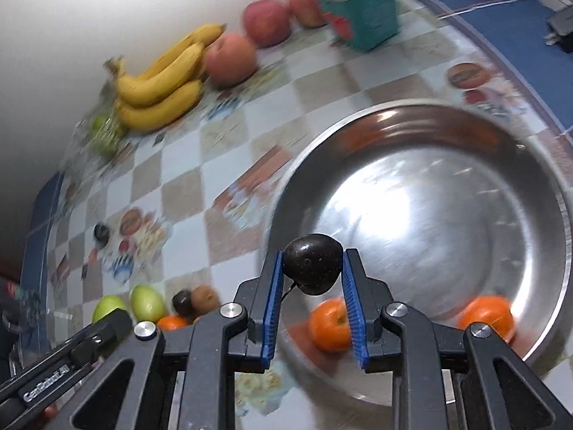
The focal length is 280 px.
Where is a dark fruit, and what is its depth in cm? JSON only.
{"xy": [311, 259], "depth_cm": 11.4}
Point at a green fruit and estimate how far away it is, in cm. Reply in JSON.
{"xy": [107, 303], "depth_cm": 15.3}
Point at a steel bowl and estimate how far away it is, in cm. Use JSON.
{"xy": [452, 212], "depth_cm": 20.3}
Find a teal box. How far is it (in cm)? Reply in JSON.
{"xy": [365, 20], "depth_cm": 27.6}
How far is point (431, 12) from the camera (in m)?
0.317
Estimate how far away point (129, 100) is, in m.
0.360
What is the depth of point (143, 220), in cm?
31.6
